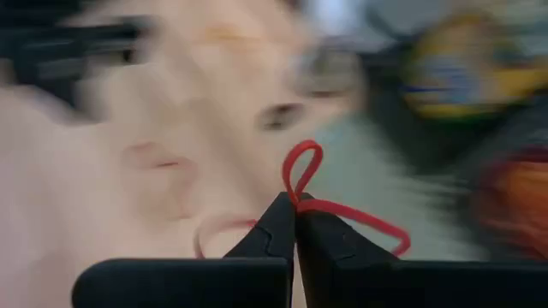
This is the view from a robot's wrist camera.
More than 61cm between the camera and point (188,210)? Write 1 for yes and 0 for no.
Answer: 0
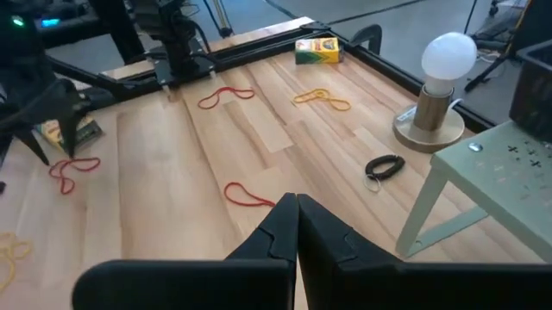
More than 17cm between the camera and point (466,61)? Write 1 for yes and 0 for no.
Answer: 1
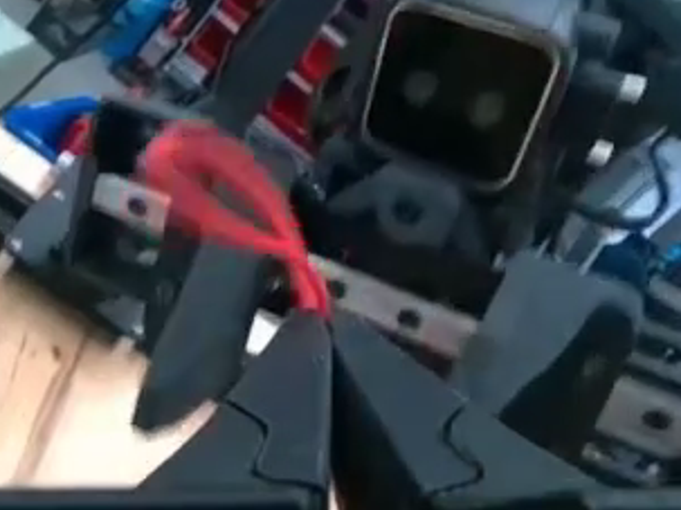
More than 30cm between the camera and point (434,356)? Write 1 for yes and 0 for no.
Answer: 0
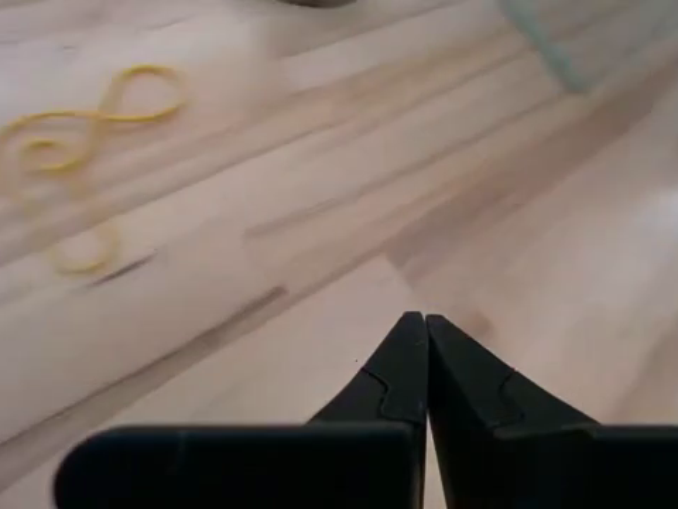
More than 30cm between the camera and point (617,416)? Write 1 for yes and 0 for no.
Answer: 0
